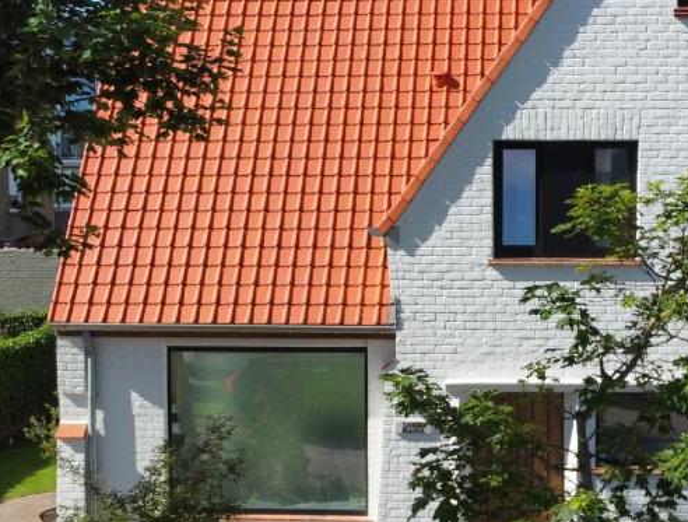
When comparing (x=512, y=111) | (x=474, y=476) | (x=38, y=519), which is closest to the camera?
(x=474, y=476)

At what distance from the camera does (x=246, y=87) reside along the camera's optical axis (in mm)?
17021

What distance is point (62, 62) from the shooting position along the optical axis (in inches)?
417

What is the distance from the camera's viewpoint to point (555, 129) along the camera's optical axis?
14594mm

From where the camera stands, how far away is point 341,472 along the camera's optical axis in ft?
51.1

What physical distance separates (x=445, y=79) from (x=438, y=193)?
2454 mm

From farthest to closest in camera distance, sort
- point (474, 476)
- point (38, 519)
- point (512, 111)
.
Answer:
point (38, 519) > point (512, 111) > point (474, 476)

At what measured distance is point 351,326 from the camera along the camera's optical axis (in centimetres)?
1503

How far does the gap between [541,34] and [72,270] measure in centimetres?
563

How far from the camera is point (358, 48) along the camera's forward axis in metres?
17.3

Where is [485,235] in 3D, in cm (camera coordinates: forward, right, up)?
(1471, 144, 25)

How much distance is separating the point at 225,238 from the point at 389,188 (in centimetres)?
190

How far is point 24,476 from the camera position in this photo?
23.1 metres

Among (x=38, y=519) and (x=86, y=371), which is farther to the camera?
(x=38, y=519)

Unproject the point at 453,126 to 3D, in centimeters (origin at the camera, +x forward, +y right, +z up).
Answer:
(1453, 110, 134)

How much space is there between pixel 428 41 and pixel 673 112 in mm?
3730

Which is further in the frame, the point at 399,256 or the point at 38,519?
the point at 38,519

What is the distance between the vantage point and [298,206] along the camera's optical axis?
52.8 ft

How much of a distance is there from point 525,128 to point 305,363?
343 cm

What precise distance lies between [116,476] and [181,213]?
3.00 meters

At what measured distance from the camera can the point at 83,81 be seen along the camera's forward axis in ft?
36.6

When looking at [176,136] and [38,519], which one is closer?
[176,136]

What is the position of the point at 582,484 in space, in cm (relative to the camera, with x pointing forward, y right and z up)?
(1089, 180, -169)
